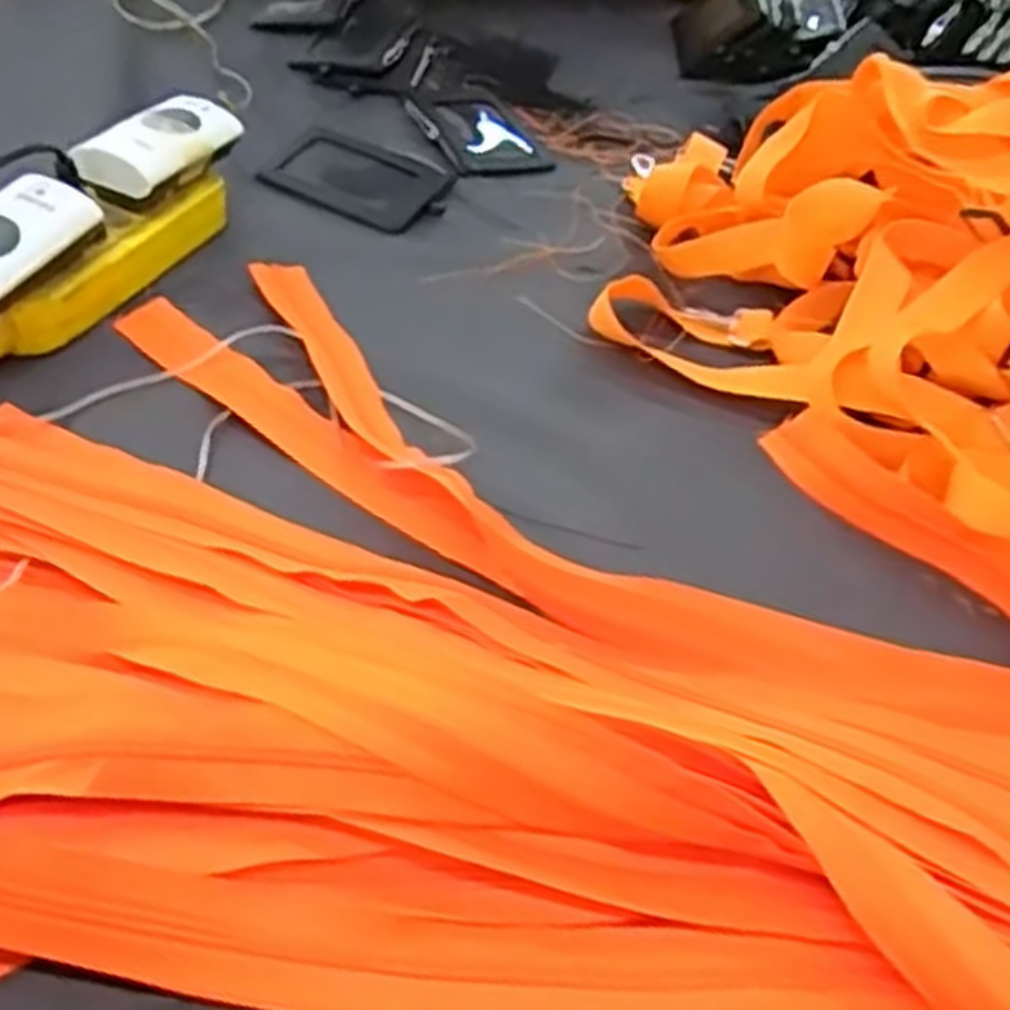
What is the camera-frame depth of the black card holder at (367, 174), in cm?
71.5
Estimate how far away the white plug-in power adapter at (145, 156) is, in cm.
61.8
